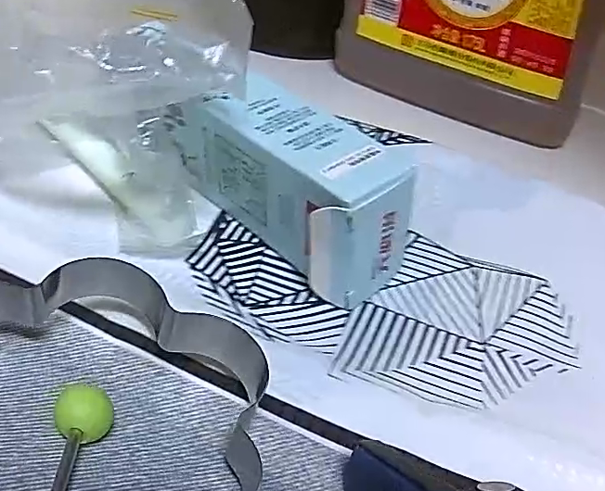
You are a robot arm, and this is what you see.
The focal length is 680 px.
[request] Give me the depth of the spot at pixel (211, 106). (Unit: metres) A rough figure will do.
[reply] 0.21 metres
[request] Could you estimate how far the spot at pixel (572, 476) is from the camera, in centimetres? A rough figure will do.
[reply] 16 centimetres
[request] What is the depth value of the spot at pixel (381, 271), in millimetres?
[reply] 206 millimetres
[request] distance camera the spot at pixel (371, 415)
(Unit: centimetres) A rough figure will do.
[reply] 17 centimetres
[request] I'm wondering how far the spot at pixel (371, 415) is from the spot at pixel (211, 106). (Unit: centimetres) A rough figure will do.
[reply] 10 centimetres
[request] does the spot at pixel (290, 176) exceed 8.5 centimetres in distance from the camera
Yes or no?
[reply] yes
